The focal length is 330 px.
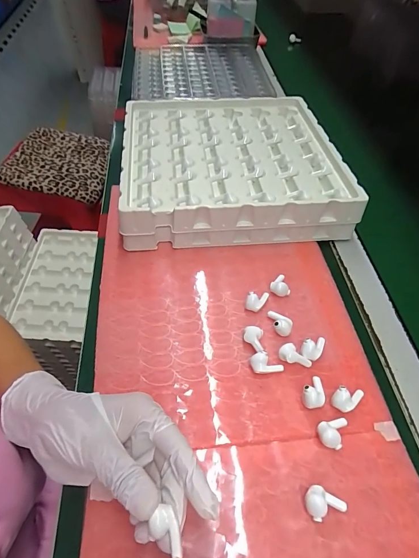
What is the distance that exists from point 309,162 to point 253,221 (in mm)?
151

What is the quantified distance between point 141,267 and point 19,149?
875 mm

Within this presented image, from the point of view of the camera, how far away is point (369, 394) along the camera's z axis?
0.979ft

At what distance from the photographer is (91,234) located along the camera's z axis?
77.5 centimetres

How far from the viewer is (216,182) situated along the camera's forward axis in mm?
429

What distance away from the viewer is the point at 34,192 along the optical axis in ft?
3.005

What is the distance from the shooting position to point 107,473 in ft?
0.668

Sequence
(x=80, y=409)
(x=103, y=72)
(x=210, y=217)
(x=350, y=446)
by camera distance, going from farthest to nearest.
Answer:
1. (x=103, y=72)
2. (x=210, y=217)
3. (x=350, y=446)
4. (x=80, y=409)

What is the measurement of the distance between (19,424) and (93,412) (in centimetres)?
6.6

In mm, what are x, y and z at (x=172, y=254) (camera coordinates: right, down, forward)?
(-46, -30, 406)

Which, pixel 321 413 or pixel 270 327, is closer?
pixel 321 413

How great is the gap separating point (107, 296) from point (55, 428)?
0.161 meters

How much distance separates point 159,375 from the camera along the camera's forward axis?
301mm

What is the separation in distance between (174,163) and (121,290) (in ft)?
0.632

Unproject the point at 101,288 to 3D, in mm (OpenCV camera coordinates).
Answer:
(-121, 11, 362)

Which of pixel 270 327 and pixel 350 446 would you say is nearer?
pixel 350 446

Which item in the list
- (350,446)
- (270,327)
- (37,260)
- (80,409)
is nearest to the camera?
(80,409)

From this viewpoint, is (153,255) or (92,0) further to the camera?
(92,0)

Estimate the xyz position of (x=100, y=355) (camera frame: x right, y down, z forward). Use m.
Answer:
(-0.105, 0.074, 0.311)

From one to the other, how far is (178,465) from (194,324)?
0.477ft

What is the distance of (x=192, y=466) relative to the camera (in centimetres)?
21.1

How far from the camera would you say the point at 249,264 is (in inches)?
15.54

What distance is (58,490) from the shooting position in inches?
14.09
